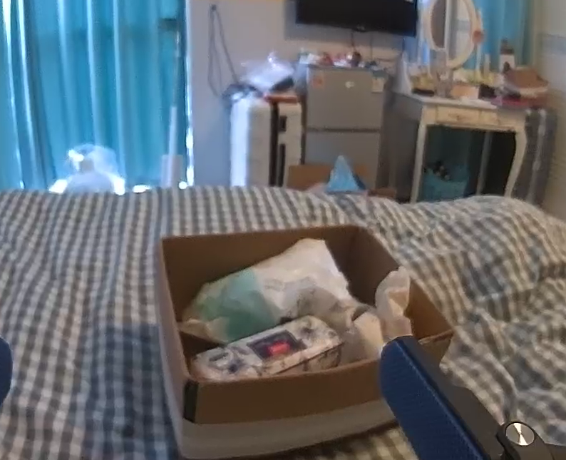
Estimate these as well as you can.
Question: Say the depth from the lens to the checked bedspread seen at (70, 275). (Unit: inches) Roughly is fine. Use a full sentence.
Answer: The checked bedspread seen at (70, 275) has a depth from the camera of 20 inches.

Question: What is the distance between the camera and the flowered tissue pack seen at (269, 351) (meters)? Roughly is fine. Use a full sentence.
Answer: The flowered tissue pack seen at (269, 351) appears at a camera distance of 0.31 meters.

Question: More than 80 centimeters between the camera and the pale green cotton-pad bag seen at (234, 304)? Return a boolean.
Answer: False

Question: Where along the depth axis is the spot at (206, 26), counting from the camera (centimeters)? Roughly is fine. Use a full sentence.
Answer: The distance from the camera to the spot at (206, 26) is 209 centimeters.

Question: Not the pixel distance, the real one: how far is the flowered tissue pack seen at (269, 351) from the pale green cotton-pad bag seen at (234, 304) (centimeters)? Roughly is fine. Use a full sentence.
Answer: In the real scene, the flowered tissue pack seen at (269, 351) and the pale green cotton-pad bag seen at (234, 304) are separated by 7 centimeters, point to point.

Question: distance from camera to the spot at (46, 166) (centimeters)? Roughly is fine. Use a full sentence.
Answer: The camera is separated from the spot at (46, 166) by 219 centimeters.

